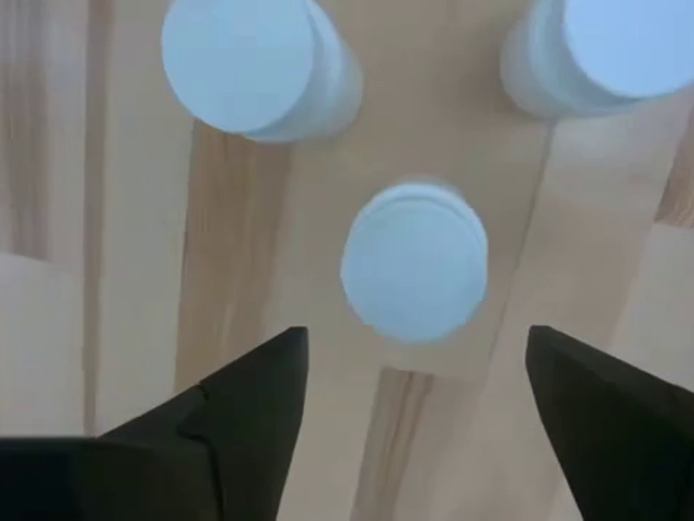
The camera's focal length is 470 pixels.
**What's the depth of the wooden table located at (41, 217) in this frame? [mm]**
around 205 millimeters

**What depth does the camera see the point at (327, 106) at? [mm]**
around 127 millimeters

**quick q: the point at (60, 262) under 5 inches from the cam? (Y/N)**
N

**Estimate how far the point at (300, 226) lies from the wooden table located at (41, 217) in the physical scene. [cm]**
around 11.2 centimeters

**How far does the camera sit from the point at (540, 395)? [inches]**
around 3.8 inches

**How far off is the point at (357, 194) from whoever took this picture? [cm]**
around 18.1 centimeters

